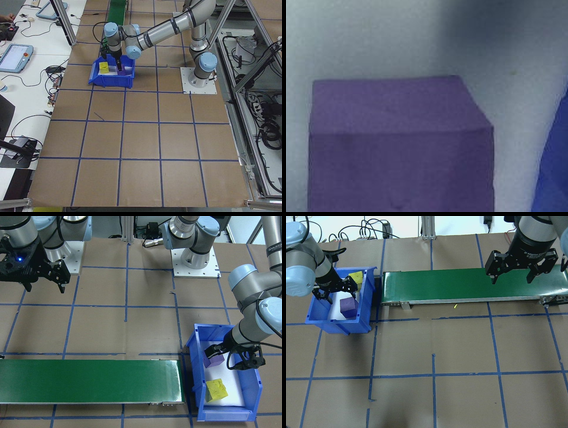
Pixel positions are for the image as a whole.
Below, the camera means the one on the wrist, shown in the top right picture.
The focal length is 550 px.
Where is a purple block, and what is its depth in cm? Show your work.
Position in the image: (400, 198)
Endpoints: (308, 191), (493, 191)
Apparent size = 493 - 308 = 185 px
Actual size: about 5.7 cm
Distance = focal length * actual size / apparent size = 550 * 5.7 / 185 = 16.9 cm
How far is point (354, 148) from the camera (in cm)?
16.7
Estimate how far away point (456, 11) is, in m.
0.221
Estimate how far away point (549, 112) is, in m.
0.228
